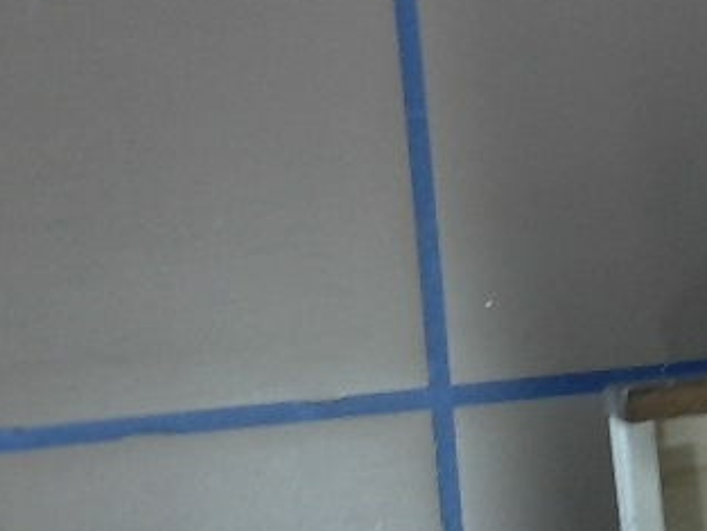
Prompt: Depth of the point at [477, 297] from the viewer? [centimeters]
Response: 46.0 cm

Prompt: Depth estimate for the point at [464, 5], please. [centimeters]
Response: 45.9 cm

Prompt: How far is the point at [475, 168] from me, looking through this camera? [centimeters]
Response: 45.9 cm

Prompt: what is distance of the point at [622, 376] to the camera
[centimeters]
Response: 45.0 cm

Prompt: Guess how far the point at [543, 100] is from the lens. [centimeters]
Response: 45.4 cm

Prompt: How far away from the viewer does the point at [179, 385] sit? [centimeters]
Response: 48.2 cm

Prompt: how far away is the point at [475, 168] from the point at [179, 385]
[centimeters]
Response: 16.2 cm

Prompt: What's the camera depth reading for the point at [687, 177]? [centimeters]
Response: 44.4 cm

